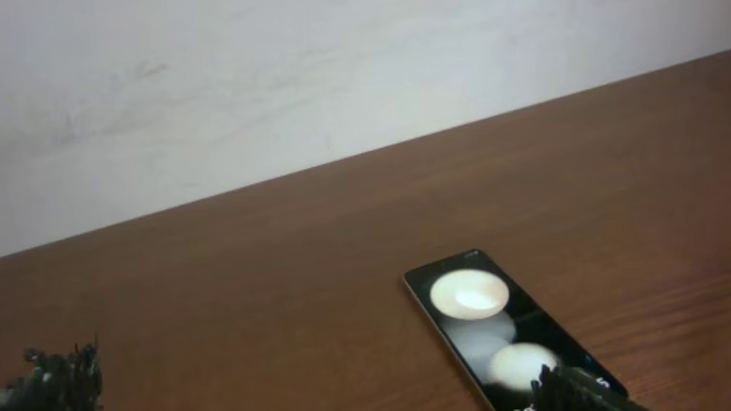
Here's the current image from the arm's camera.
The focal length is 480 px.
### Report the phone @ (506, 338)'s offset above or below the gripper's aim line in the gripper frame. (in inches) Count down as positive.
5.3

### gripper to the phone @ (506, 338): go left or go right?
right

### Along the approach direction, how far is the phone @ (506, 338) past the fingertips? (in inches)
6.9

